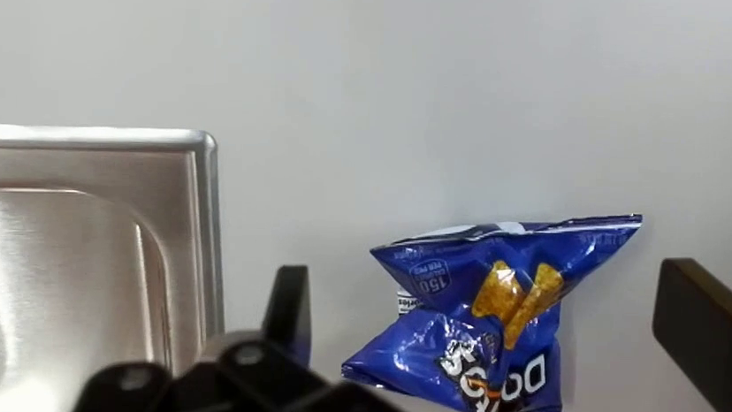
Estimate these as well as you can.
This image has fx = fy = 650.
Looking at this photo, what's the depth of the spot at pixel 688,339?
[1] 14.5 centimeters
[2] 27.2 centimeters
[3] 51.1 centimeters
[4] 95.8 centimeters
1
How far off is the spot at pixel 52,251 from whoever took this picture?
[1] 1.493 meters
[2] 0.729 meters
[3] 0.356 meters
3
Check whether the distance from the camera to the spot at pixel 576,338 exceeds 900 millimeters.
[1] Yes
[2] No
2
